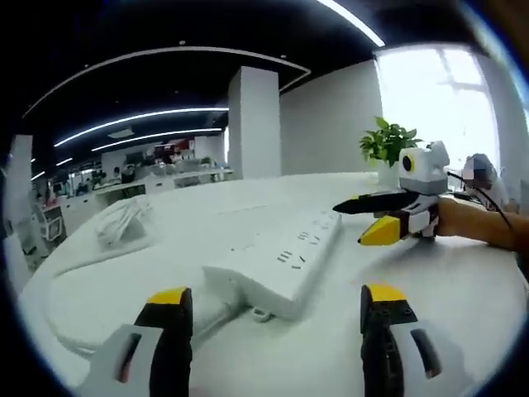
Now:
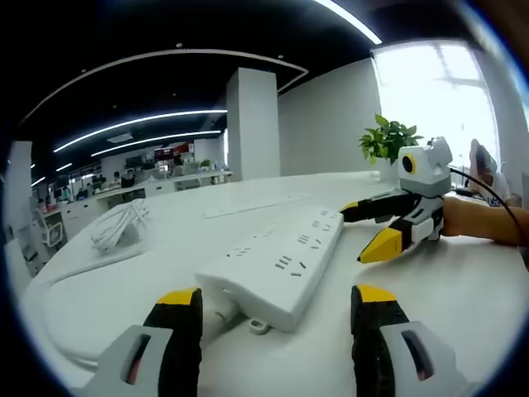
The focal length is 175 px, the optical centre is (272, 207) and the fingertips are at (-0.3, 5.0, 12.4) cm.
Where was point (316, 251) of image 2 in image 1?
[316, 247]
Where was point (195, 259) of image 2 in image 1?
[201, 253]
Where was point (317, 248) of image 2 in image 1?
[316, 244]
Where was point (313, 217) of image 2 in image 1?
[313, 216]
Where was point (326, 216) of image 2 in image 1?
[324, 215]
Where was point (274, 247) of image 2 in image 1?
[276, 243]
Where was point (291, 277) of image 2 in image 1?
[292, 270]
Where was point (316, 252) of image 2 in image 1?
[316, 248]
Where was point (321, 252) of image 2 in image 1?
[320, 248]
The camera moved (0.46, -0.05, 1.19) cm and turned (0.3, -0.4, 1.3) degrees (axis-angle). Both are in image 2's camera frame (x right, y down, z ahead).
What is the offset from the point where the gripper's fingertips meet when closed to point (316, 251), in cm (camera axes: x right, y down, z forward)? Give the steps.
Same point in image 1: (316, 247)
Lens distortion: small
With the camera's turn undone = (316, 247) rotated by (-0.3, 0.4, -1.3) degrees = (318, 247)
Shift in y = 247 - 251 = -4 px, too small to triangulate
Depth ≈ 13.9 cm
Right of the camera ≈ 3.7 cm
Down from the camera ≈ 3.7 cm
From the fingertips = (right, down, depth) - fingertips = (3.7, 3.7, 13.9) - (-0.3, 5.0, 12.4) = (4.0, -1.3, 1.5) cm
Between the fingers? maybe
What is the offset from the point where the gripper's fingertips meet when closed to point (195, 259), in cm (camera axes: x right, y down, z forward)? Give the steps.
Same point in image 1: (201, 253)
Lens distortion: small
With the camera's turn undone = (201, 253) rotated by (-0.3, 0.4, -1.3) degrees = (203, 255)
Shift in x = 203 - 195 = 8 px, too small to triangulate
Depth ≈ 19.2 cm
Right of the camera ≈ -9.3 cm
Down from the camera ≈ 6.3 cm
From the fingertips = (right, down, depth) - fingertips = (-9.3, 6.3, 19.2) - (-0.3, 5.0, 12.4) = (-9.0, 1.3, 6.8) cm
Between the fingers? no
